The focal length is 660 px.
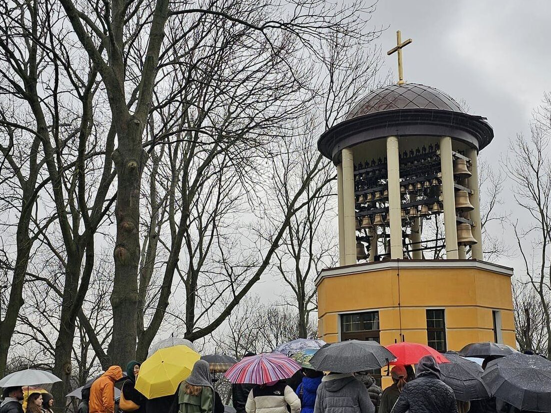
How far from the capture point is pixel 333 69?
2071 cm

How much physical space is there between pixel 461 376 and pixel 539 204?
902 inches

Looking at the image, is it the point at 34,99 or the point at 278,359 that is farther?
the point at 34,99

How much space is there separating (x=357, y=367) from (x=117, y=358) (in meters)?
4.48

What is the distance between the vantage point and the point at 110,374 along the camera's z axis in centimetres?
928

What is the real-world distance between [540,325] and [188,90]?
2903 centimetres

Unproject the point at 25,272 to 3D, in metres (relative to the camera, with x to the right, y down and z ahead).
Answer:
(-5.76, 1.54, 15.77)

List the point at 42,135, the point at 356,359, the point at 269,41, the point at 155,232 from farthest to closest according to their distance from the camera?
the point at 155,232 > the point at 42,135 > the point at 269,41 > the point at 356,359

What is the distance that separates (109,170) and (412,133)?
935 cm

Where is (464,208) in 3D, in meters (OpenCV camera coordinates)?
(6.15, 0.05, 21.05)

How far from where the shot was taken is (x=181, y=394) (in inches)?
320

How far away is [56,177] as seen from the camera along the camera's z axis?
15.2 meters

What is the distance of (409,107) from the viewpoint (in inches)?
842

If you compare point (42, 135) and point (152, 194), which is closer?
point (42, 135)

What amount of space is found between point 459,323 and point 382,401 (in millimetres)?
12050

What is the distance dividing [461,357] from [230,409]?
13.8ft

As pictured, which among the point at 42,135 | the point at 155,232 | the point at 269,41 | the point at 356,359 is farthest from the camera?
the point at 155,232

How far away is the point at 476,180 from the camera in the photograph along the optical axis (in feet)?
70.4

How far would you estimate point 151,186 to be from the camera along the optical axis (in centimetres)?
1843

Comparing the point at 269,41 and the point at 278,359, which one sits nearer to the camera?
the point at 278,359

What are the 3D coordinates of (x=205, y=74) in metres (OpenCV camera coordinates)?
(-1.25, -2.39, 12.23)

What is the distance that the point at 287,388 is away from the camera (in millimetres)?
8266

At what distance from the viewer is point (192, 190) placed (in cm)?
1789
